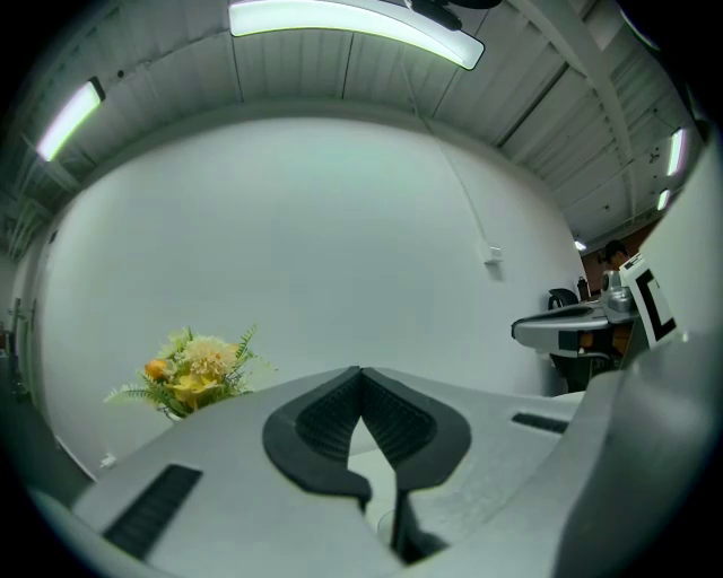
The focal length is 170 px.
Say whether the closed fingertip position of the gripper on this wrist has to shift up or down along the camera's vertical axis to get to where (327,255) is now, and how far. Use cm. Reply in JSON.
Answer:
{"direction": "up", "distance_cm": 14.6}

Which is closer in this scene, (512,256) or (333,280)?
(333,280)

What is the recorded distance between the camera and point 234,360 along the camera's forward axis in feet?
0.594

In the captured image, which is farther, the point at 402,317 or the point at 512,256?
the point at 512,256

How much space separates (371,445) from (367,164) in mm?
1010

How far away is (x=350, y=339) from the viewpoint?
44.8 centimetres

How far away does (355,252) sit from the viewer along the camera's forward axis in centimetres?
51.8

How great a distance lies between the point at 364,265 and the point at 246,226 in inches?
15.88

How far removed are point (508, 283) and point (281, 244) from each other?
917 mm

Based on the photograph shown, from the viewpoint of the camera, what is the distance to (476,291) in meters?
0.569

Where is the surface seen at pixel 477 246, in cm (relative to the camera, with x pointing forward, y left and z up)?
(63.3, -49.1, 17.0)

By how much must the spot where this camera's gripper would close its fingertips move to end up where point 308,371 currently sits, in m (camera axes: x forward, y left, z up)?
(0.296, 0.145, -0.169)

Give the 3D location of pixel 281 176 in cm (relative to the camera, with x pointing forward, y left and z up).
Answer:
(55.0, 30.4, 42.1)

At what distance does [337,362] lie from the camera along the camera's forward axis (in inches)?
16.72

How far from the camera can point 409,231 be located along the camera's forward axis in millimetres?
579

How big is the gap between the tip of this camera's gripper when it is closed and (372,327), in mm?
362

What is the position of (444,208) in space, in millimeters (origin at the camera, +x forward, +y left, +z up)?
(654, -357, 338)

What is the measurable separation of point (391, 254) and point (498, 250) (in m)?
0.502

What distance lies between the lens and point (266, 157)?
1.856 ft

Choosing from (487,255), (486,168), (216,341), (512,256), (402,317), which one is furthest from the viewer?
(486,168)

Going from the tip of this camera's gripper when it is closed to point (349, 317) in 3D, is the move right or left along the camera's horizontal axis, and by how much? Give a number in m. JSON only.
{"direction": "left", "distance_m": 0.041}

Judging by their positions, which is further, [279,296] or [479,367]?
[479,367]

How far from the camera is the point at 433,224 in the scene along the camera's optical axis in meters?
0.613

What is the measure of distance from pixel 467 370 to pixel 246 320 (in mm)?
694

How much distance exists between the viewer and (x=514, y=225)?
0.764 metres

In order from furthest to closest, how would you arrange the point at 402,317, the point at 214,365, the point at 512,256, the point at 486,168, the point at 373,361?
the point at 486,168
the point at 512,256
the point at 402,317
the point at 373,361
the point at 214,365

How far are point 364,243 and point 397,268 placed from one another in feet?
0.428
